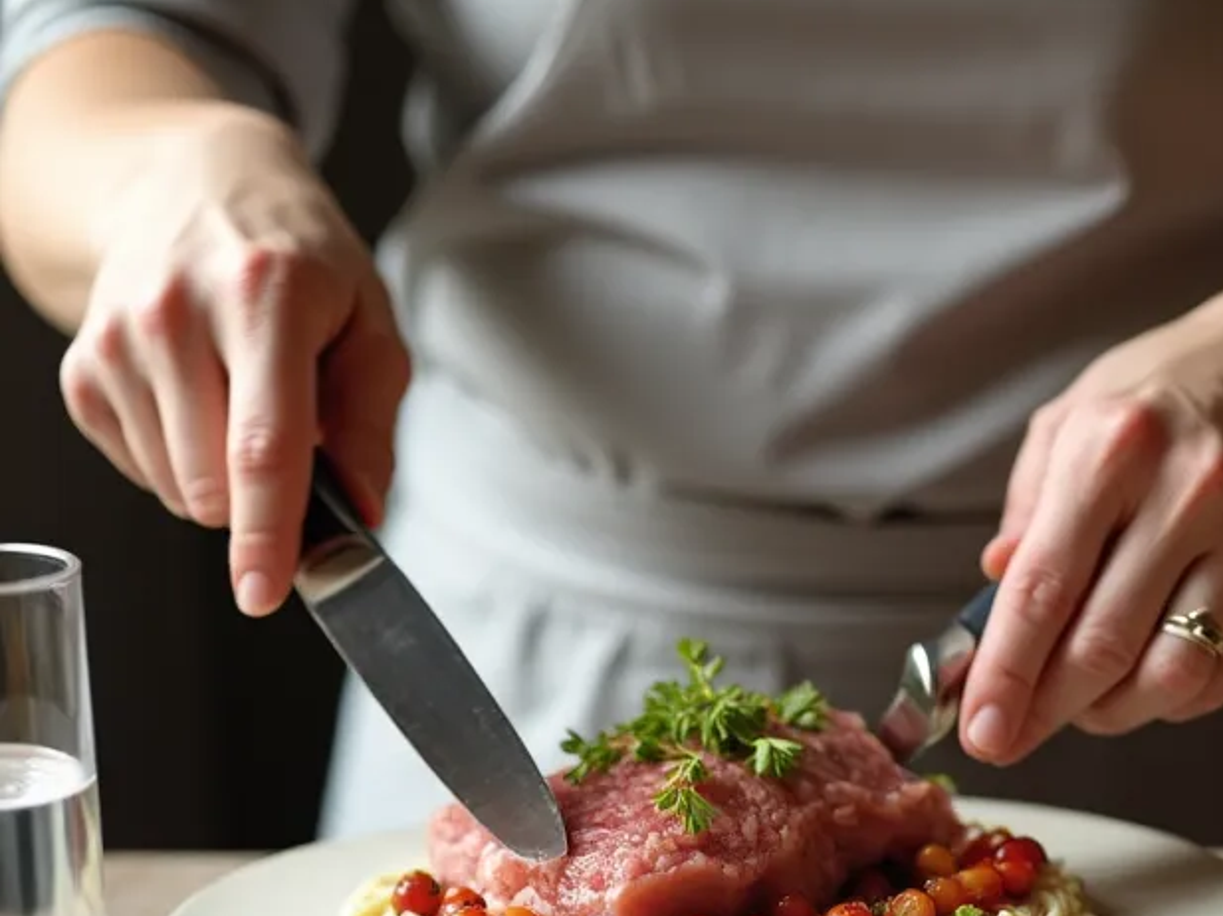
Q: Less than 0.87 meters between the lens and the knife seen at (419, 677)?
A. No
B. Yes
A: A.
Q: How far back from the lens is the raw meat fillet seen at (728, 851)?
A. 2.32 meters
B. 1.08 meters
A: B.
Q: which one is more distant the surface at (470, 855) or the surface at (597, 268)
A. the surface at (597, 268)
B. the surface at (470, 855)
A: A.
Q: Estimate how far from the lens the surface at (837, 421) is.
A. 1.31 meters
B. 0.26 meters
C. 0.77 meters
D. 0.45 meters
A: A.
Q: Please report the distance between the lens and the surface at (768, 857).
A. 2.02 meters
B. 1.08 meters
A: B.
Q: What is the distance between the raw meat fillet seen at (728, 851) and the knife seen at (419, 677), measured point to point?
A. 0.27 meters
B. 0.05 meters
C. 0.16 meters
D. 0.09 meters
A: D.
Q: how far between the surface at (768, 857) and the surface at (470, 855)
A. 0.17 meters
B. 0.08 meters
A: B.
